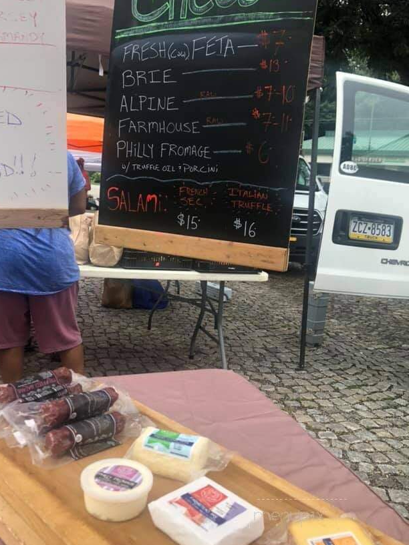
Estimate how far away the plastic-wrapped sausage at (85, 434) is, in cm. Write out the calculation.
Opposite edges: (45, 448), (126, 423)
Physical size ≈ 21.2 cm
Apparent size = √((126 - 45)² + (448 - 423)²) = 85 px
Focal length ≈ 540 px
Distance = focal length × physical size / apparent size = 540 × 21.2 / 85 = 134.7 cm
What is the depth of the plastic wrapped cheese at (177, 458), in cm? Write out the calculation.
Opposite edges: (132, 442), (224, 468)
Physical size ≈ 22.4 cm
Apparent size = √((224 - 132)² + (468 - 442)²) = 96 px
Distance = focal length × physical size / apparent size = 540 × 22.4 / 96 = 126.0 cm
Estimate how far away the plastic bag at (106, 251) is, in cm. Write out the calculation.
Opposite edges: (96, 214), (92, 264)
Physical size ≈ 40.6 cm
Apparent size = √((96 - 92)² + (264 - 214)²) = 50 px
Distance = focal length × physical size / apparent size = 540 × 40.6 / 50 = 438.5 cm
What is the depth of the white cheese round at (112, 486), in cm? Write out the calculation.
Opposite edges: (80, 484), (153, 484)
Physical size ≈ 15.0 cm
Apparent size = 153 - 80 = 73 px
Distance = focal length × physical size / apparent size = 540 × 15.0 / 73 = 111.0 cm
